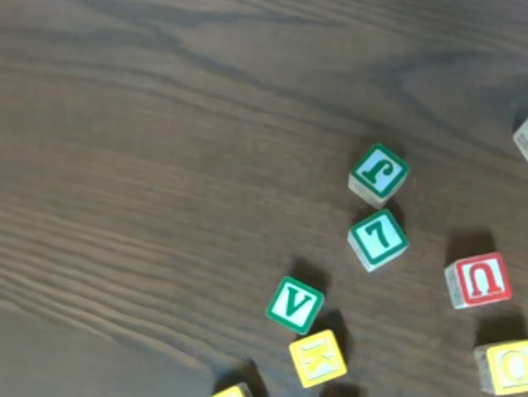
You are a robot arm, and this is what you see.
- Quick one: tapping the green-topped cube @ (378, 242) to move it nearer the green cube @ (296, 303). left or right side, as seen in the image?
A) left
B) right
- B
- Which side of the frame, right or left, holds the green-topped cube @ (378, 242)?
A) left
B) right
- B
